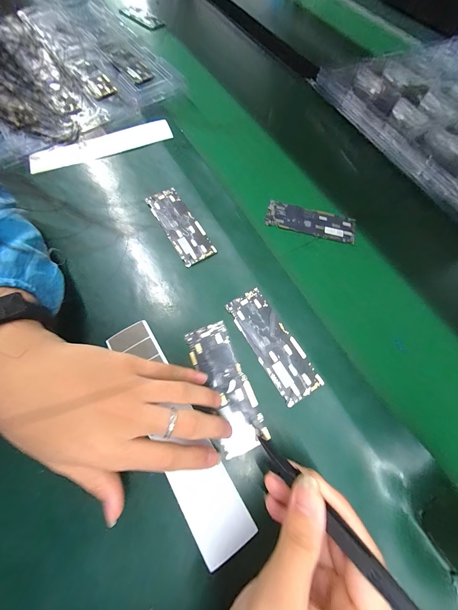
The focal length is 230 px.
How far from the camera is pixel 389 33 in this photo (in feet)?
1.871

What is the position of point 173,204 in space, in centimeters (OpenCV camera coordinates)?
(-7.7, -14.1, 31.7)

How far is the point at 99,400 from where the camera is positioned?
0.162m

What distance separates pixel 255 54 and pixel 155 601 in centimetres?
89.1

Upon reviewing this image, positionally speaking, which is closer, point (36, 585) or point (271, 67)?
point (36, 585)

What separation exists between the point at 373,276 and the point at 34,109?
566mm

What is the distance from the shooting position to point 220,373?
9.27 inches

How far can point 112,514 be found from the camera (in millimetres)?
172

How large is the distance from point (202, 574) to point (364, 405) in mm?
196

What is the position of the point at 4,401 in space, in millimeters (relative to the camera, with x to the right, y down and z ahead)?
(-144, 62, 146)

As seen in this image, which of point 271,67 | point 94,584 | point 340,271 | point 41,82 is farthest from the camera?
point 271,67

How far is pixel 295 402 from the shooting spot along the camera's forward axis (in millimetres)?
225

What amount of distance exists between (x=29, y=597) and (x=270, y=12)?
1496 mm

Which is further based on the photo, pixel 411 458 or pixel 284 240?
pixel 284 240

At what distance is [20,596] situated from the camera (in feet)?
0.589

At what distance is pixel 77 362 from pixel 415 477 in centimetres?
29.7

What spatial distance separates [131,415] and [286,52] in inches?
29.16

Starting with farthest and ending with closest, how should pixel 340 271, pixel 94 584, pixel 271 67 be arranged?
pixel 271 67 → pixel 340 271 → pixel 94 584

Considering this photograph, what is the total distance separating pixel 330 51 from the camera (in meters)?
0.707

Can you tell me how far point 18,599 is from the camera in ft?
0.586

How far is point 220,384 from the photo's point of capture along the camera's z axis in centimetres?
23.2

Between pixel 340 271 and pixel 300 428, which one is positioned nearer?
pixel 300 428

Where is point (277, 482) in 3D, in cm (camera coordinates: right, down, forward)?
(3.7, 13.3, 17.1)
